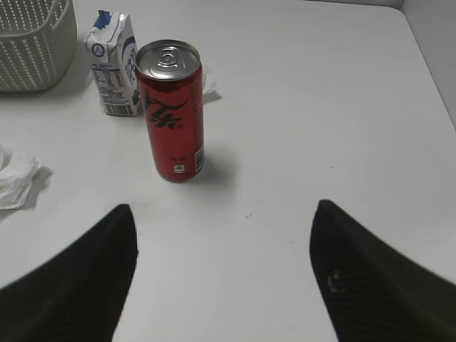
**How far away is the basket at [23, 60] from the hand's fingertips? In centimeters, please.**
37.1 centimeters.

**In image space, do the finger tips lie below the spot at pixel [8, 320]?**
No.

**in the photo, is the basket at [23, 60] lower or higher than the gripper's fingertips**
Higher.

